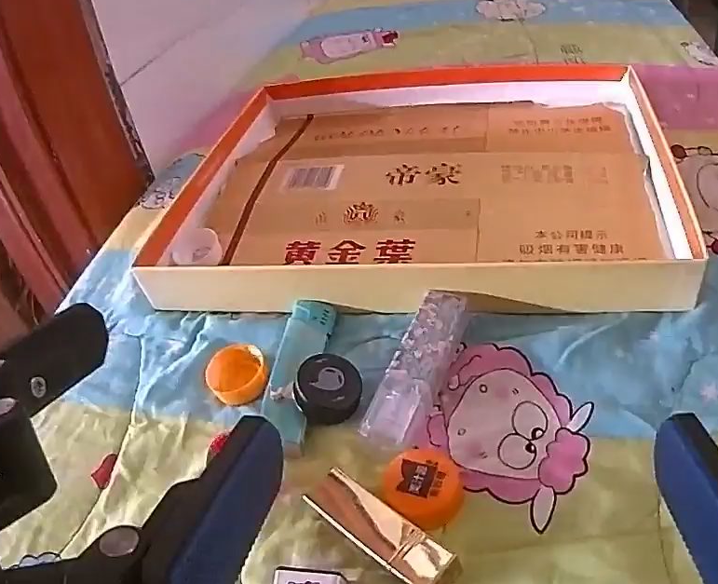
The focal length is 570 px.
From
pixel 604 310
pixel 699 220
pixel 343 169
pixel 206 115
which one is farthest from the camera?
pixel 206 115

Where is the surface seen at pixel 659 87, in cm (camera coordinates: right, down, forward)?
(24.8, -17.4, 41.0)

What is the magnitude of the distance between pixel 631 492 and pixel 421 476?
81 mm

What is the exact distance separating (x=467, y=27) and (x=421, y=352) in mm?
471

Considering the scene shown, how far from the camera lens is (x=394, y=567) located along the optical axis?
17.8 cm

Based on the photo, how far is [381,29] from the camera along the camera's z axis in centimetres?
62.7

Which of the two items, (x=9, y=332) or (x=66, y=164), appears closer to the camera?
(x=66, y=164)

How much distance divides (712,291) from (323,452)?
0.203 m

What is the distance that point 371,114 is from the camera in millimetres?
447

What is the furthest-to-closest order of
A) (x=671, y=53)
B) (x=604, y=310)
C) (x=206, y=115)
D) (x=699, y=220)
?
1. (x=206, y=115)
2. (x=671, y=53)
3. (x=699, y=220)
4. (x=604, y=310)

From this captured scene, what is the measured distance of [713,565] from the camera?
70 mm

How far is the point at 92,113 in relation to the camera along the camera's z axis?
16.05 inches

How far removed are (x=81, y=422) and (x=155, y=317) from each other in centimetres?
7.7

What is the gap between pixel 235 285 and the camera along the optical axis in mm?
293

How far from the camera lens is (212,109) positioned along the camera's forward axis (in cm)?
57.0

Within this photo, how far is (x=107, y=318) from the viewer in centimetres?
33.3

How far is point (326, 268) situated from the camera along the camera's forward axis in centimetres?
27.1

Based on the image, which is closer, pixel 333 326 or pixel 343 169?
pixel 333 326

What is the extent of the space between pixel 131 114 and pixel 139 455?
31.4cm

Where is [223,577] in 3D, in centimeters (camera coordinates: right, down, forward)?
(-2.4, 4.5, 8.2)

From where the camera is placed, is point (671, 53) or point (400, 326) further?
point (671, 53)

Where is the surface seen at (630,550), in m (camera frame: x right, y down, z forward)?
(0.093, 0.095, 0.173)

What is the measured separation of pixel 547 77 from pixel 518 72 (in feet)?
0.075
